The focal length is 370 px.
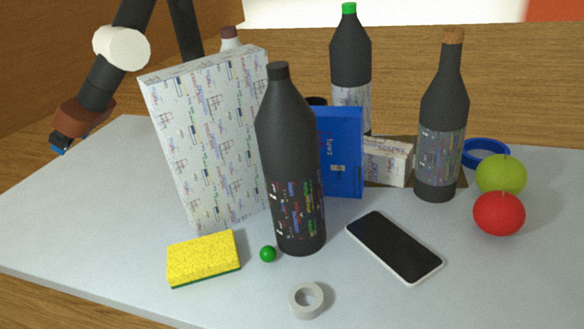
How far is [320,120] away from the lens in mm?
639

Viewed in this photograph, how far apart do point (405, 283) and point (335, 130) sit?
10.61 inches

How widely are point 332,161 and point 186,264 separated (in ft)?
1.006

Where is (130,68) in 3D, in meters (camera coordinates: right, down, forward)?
(-0.247, -0.146, 0.570)

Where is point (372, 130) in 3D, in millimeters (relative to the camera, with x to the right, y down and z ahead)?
(580, -247, 2677)

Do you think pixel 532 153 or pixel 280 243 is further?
pixel 532 153

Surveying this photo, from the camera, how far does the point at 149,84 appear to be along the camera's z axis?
1.671 feet

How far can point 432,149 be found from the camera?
2.050 feet

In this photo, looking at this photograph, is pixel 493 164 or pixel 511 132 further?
pixel 511 132

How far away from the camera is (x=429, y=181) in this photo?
66.1cm

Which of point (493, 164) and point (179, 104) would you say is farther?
point (493, 164)

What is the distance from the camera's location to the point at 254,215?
0.713 m

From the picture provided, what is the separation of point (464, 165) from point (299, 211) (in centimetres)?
40.6

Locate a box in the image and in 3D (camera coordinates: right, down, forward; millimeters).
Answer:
(387, 161), at (182, -6, 709)

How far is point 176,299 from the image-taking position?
1.874 feet

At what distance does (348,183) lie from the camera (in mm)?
701

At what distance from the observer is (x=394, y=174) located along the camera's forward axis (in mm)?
718

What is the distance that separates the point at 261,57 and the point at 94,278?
1.514 ft
